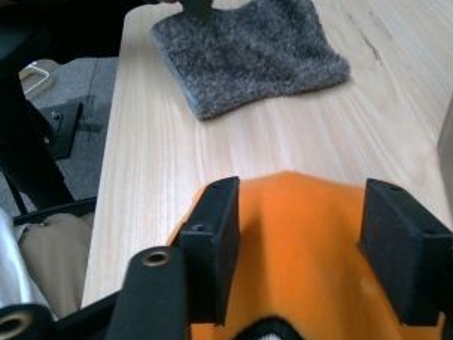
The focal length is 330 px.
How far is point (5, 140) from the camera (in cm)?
39.0
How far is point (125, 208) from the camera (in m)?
0.240
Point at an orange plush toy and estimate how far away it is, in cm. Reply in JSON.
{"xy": [301, 227], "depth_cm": 10.6}
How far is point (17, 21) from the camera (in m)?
0.311
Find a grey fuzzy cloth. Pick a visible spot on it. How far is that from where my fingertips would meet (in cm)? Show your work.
Where the fingertips would meet: pixel (295, 198), depth ≈ 11.2 cm
Grey fuzzy cloth: pixel (249, 55), depth ≈ 28.1 cm
Forward = object depth − fingertip depth = 28.1 − 11.2 = 16.9 cm
Right of the fingertips ≈ -2.6 cm
Down from the fingertips ≈ -11.3 cm
Total distance = √(forward² + right² + down²) = √(16.9² + (-2.6)² + (-11.3)²) = 20.5 cm
